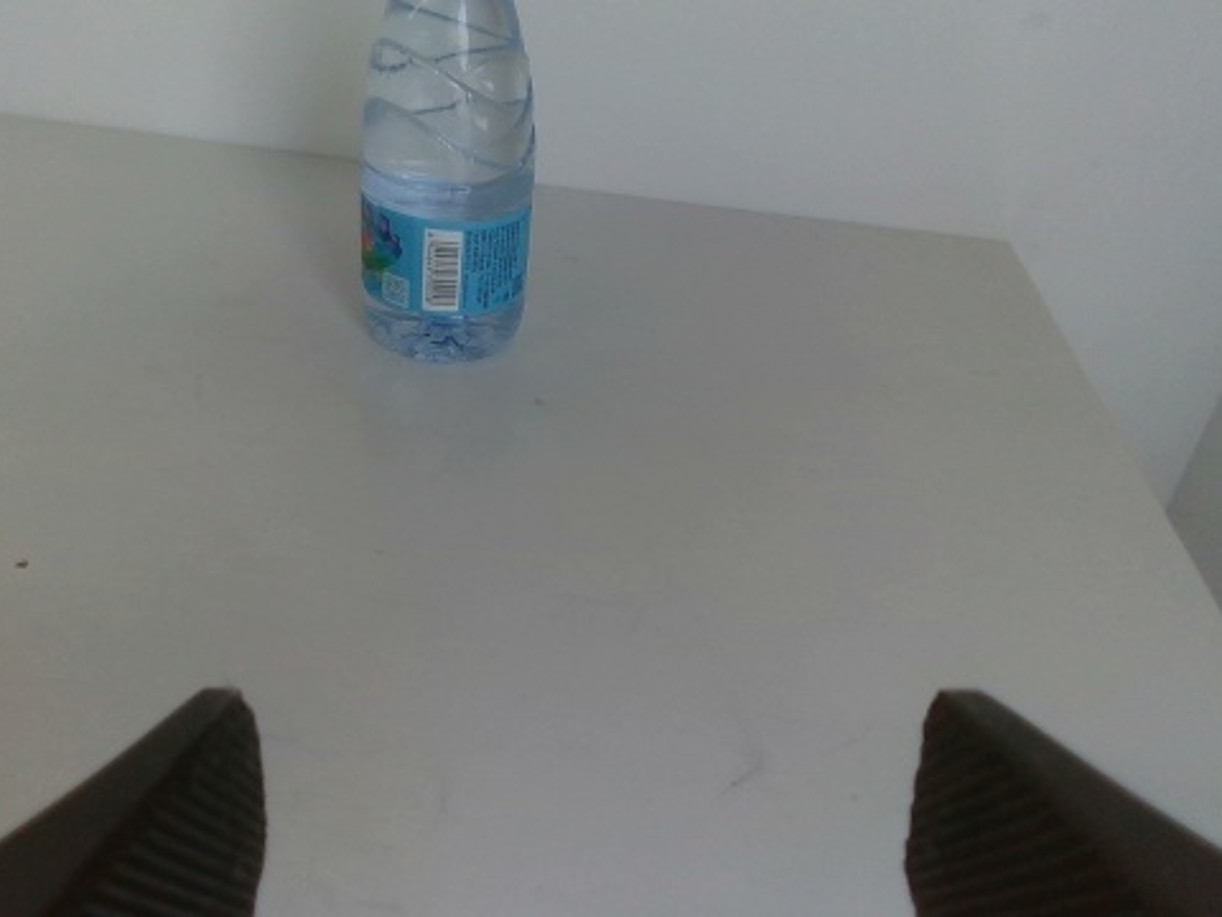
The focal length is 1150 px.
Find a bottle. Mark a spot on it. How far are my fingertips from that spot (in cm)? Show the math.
Where the fingertips would meet: pixel (589, 775), depth ~ 11.9 cm
Bottle: pixel (446, 182), depth ~ 40.1 cm
Ahead = object depth - fingertip depth = 40.1 - 11.9 = 28.2 cm
Right of the fingertips ~ -3.2 cm
Down from the fingertips ~ -13.0 cm
Straight-line distance = sqrt(ahead**2 + right**2 + down**2) = sqrt(28.2**2 + (-3.2)**2 + (-13.0)**2) = 31.2 cm
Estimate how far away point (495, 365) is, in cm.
45.8
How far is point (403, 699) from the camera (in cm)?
30.5
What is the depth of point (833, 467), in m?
0.416
